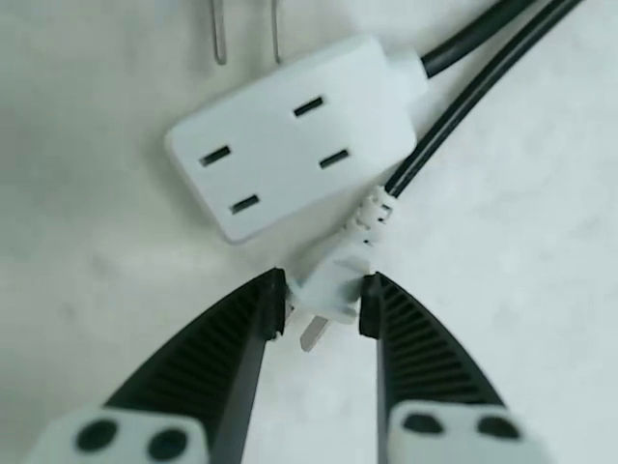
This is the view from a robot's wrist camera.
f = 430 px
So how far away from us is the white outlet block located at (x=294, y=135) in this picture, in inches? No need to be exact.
The depth is 4 in.
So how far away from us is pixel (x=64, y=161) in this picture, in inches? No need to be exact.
The depth is 5 in.
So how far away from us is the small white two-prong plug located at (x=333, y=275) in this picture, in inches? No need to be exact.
The depth is 5 in.
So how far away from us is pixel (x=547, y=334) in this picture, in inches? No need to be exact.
The depth is 6 in.
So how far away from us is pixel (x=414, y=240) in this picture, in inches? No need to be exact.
The depth is 5 in.
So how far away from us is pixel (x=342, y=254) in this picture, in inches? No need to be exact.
The depth is 5 in.
